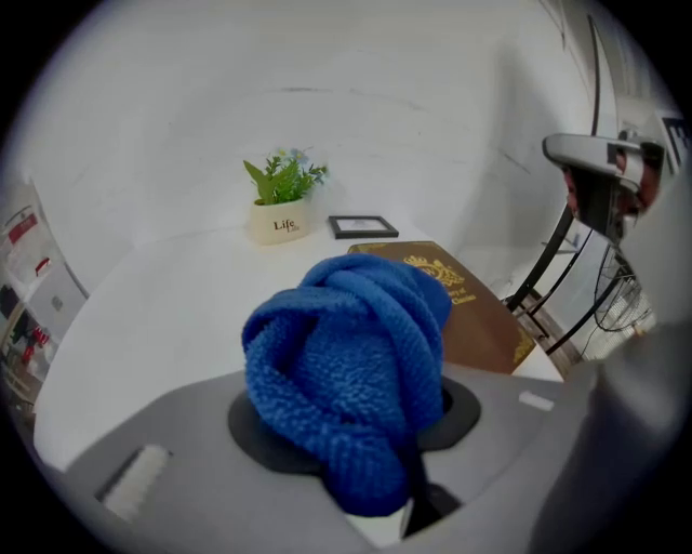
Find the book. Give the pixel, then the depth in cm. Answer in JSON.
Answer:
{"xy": [467, 315], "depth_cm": 14.4}

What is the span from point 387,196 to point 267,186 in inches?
12.18

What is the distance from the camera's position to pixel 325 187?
37.2 centimetres

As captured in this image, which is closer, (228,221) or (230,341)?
(230,341)

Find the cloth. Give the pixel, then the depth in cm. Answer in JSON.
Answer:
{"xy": [349, 368], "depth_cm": 5.8}

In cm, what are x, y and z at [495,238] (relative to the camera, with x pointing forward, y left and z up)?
(64.7, -74.5, 18.6)

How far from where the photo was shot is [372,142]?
32.2cm

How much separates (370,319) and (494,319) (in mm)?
166

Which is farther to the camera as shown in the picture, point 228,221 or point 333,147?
point 228,221

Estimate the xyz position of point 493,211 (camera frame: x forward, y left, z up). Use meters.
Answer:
(0.534, -0.623, 0.275)

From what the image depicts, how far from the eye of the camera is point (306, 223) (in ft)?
1.114

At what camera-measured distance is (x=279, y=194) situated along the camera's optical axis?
277 mm

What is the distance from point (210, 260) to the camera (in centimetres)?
26.0

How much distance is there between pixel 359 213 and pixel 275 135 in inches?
11.17

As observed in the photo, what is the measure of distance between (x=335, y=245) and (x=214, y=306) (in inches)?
9.31

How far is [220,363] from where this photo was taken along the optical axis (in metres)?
0.130

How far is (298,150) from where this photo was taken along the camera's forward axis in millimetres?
235

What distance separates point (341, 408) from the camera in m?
0.050

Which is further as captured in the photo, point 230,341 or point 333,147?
point 333,147
